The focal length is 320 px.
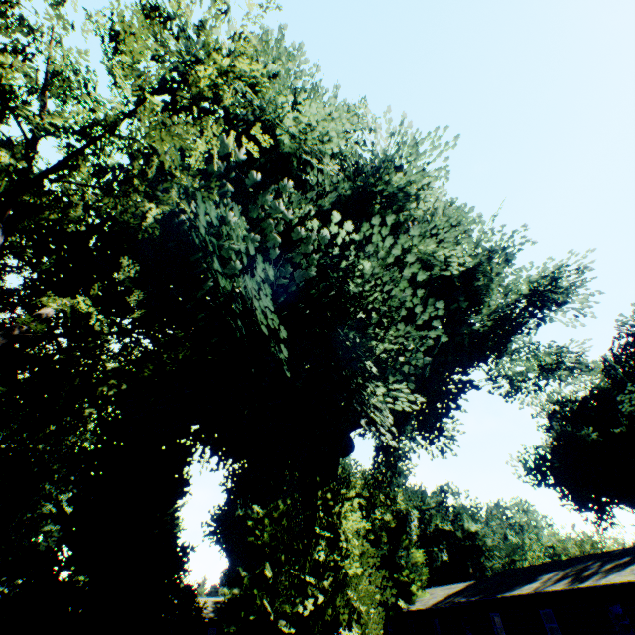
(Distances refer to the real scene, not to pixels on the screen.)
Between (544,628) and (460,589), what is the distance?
17113 millimetres

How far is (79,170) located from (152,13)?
4779mm

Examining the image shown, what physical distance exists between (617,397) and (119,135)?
40.8 m

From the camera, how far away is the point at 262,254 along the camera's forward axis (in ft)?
46.7

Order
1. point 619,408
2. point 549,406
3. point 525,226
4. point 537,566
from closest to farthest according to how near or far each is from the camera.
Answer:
point 525,226, point 537,566, point 619,408, point 549,406

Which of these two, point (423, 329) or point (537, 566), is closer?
point (423, 329)

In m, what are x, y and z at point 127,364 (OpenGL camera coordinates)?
(-6.11, -1.51, -10.20)

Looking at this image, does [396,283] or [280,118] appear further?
[280,118]

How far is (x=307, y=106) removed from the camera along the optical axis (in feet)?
49.3

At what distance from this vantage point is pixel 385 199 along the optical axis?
19.9 metres

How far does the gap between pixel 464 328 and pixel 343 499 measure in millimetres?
15030

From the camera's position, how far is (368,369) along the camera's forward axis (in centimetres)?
1434

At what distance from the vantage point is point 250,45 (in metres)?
9.38

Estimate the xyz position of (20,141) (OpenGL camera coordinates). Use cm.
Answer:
(-885, 524, -945)

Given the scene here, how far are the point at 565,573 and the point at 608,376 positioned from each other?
2291cm

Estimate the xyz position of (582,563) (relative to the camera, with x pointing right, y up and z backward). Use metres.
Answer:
(20.05, -18.55, -23.98)

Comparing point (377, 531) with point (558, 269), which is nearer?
point (558, 269)

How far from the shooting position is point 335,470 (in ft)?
62.9

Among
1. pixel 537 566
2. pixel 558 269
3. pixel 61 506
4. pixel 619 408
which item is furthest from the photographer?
pixel 619 408

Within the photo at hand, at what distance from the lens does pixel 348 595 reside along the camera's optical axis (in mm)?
11352

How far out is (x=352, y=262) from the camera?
1534cm

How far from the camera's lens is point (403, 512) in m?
45.4

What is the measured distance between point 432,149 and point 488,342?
17.1m
